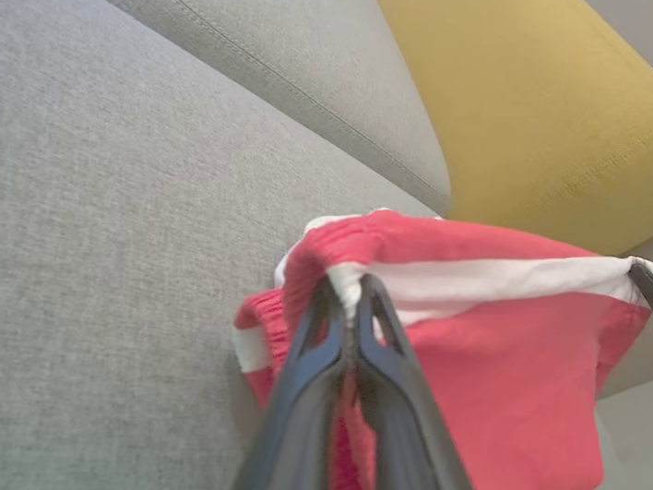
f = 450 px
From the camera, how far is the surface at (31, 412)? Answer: ~11.7 cm
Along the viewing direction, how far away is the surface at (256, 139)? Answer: ~30.0 cm
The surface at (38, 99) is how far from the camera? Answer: ~17.8 cm
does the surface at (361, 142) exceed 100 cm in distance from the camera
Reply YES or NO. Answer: NO
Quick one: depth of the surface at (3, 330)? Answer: ~12.3 cm
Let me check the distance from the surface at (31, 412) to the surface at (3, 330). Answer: ~2.4 cm
